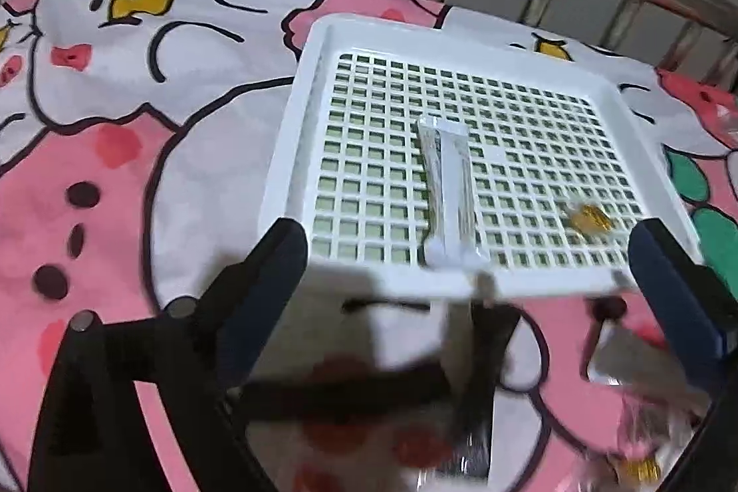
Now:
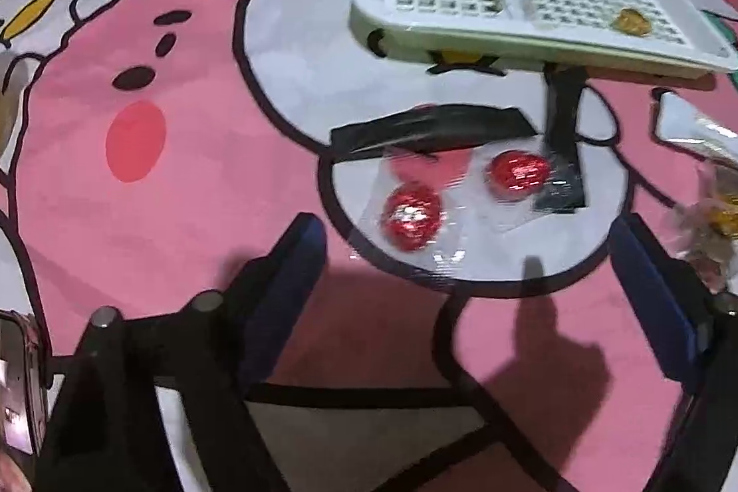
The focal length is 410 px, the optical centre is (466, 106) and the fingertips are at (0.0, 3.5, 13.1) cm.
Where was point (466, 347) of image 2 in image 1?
out of view
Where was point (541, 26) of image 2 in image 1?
[473, 272]
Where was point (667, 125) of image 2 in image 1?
[600, 364]
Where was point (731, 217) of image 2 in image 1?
[643, 465]
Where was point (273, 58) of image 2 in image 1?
[180, 286]
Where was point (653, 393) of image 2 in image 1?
out of view
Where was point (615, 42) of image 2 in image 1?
[558, 285]
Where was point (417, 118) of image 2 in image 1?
[324, 383]
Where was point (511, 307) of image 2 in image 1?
out of view
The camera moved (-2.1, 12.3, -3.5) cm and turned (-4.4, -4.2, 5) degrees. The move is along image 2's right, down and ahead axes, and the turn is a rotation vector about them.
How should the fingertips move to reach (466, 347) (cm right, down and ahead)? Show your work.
In image 1: out of view, so can't triangulate
Depth by eye ~ 13.7 cm
Right of the camera ~ 0.0 cm
Down from the camera ~ 9.2 cm
Offset = (right, down, depth) - fingertips = (0.0, 9.2, 13.7) - (0.0, 3.5, 13.1) = (0.0, 5.7, 0.6) cm
Between the fingers? no
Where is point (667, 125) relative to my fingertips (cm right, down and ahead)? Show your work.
In image 1: (600, 364)
Lens distortion: too large to triangulate
Depth by eye ~ 24.6 cm
Right of the camera ~ 13.2 cm
Down from the camera ~ 1.2 cm
Offset = (right, down, depth) - fingertips = (13.2, 1.2, 24.6) - (0.0, 3.5, 13.1) = (13.2, -2.3, 11.5) cm
Between the fingers? no
